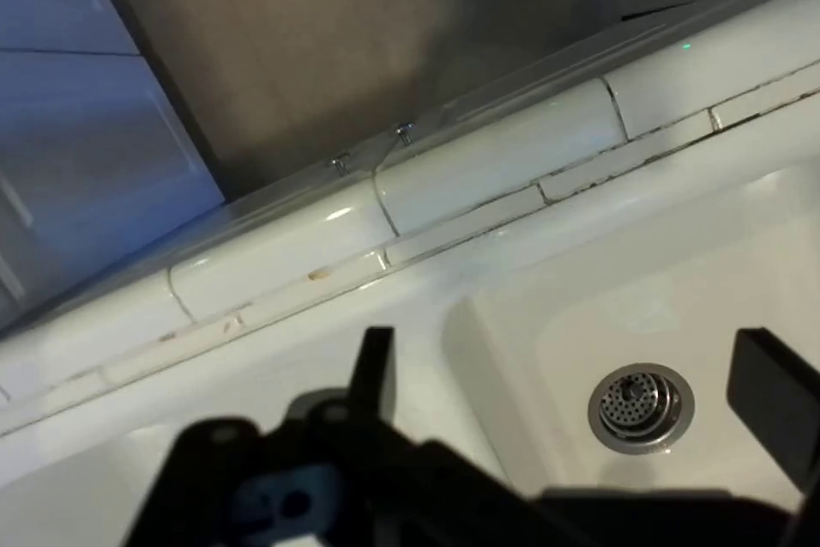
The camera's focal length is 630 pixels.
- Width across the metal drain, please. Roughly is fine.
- Side to side, the width of the metal drain is about 114 millimetres.
